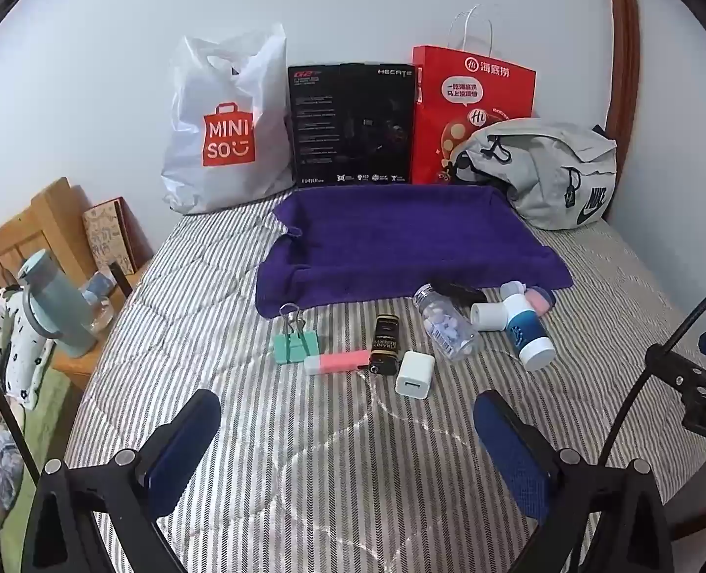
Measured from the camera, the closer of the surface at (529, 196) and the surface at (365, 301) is the surface at (365, 301).
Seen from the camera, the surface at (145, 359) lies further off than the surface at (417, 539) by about 11.6 centimeters.
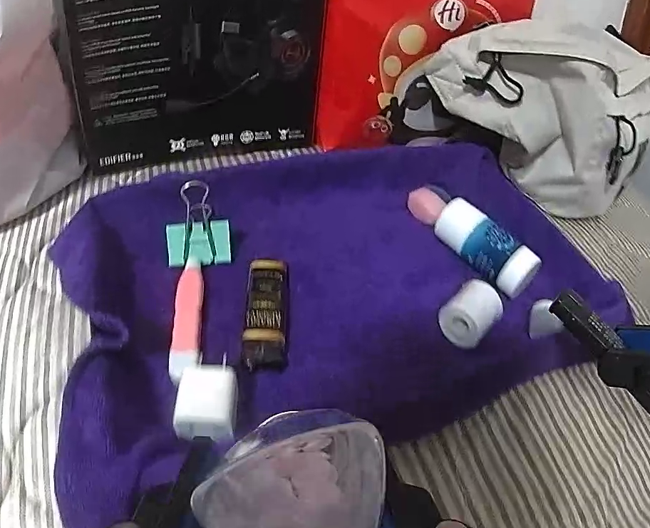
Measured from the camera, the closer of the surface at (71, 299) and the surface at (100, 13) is the surface at (71, 299).
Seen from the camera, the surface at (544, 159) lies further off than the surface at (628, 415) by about 13.6 centimeters.
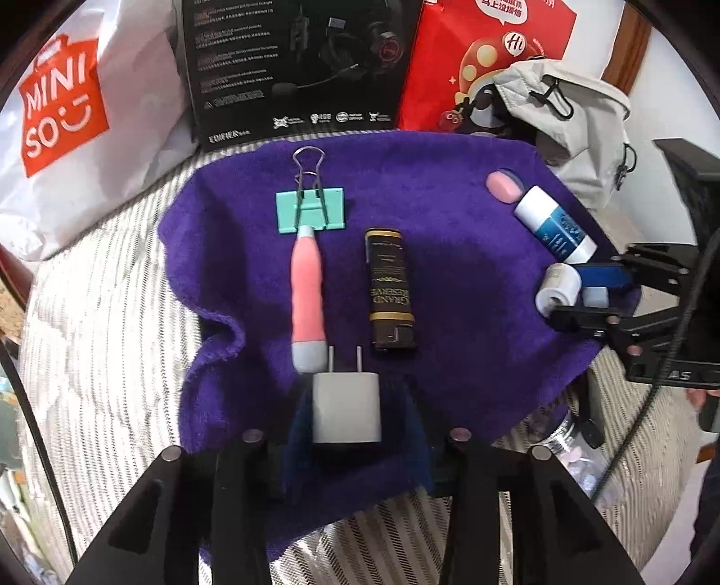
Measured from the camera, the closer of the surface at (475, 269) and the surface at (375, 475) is the surface at (375, 475).
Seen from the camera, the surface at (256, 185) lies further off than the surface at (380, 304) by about 2.5 centimeters.
